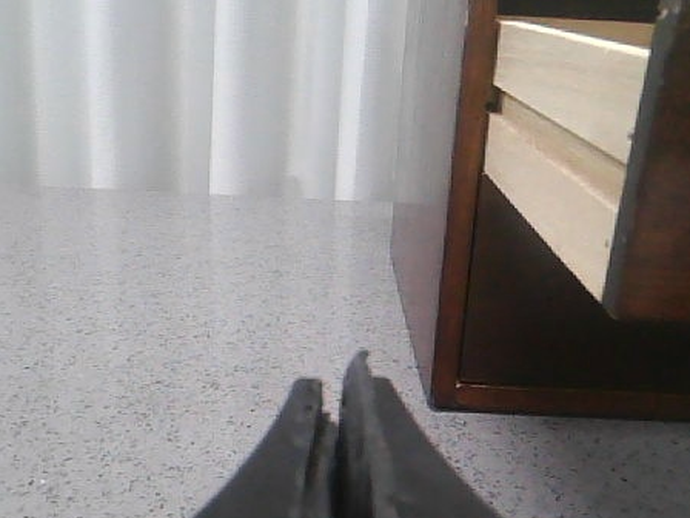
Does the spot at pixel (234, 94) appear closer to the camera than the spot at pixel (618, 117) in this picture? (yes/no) no
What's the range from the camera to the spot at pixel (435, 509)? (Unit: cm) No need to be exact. Around 8 centimetres.
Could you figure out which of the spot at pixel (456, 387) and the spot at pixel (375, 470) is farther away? The spot at pixel (456, 387) is deeper.
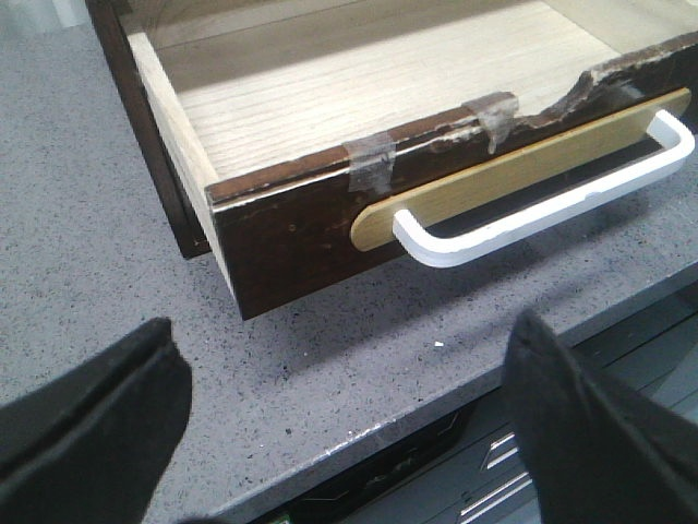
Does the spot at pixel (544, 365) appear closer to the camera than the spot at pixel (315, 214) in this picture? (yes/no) yes
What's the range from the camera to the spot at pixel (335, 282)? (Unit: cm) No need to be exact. Around 26 centimetres.
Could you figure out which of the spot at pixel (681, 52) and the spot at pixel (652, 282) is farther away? The spot at pixel (652, 282) is deeper.
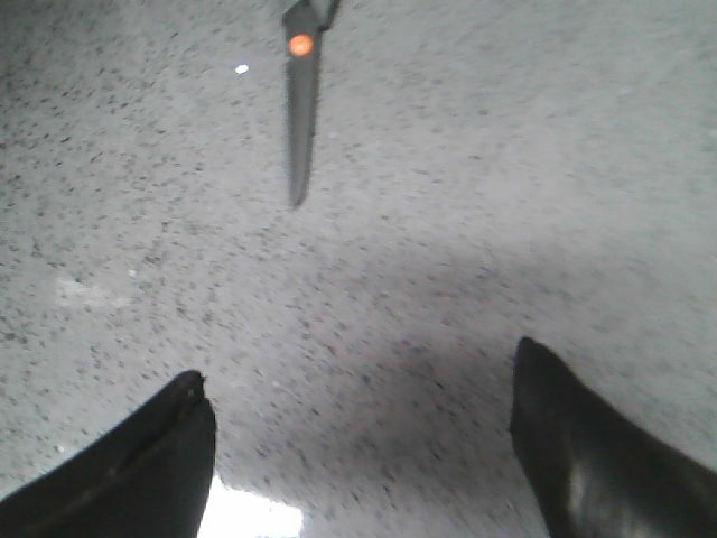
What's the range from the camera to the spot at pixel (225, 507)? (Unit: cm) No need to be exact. Around 22 centimetres.
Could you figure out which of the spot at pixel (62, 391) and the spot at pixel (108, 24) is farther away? The spot at pixel (108, 24) is deeper.
